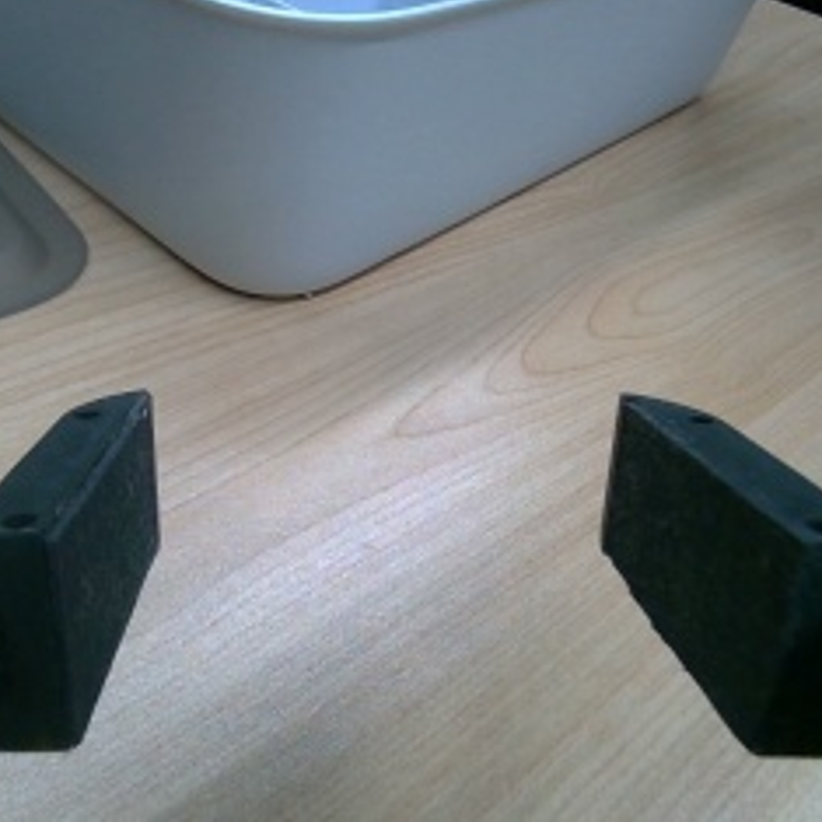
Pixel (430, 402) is 0.000 meters above the work surface.
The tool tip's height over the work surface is 0.047 meters.
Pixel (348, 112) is 0.054 meters above the work surface.
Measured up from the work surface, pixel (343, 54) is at 0.068 meters.
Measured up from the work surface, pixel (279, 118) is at 0.054 meters.
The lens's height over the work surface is 0.130 meters.
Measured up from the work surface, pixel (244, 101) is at 0.056 meters.
